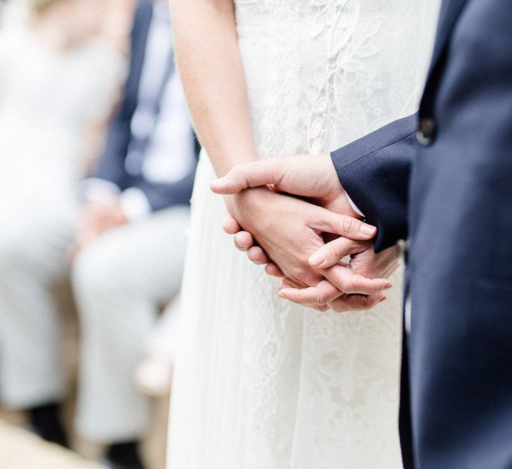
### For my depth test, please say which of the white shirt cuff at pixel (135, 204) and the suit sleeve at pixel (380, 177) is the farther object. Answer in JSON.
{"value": "white shirt cuff"}

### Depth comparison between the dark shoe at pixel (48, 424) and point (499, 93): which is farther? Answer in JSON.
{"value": "dark shoe at pixel (48, 424)"}

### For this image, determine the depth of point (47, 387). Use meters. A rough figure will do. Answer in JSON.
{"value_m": 2.9}

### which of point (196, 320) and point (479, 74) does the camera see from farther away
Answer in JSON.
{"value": "point (196, 320)"}

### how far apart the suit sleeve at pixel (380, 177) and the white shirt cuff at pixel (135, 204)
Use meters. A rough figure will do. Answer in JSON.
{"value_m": 1.5}

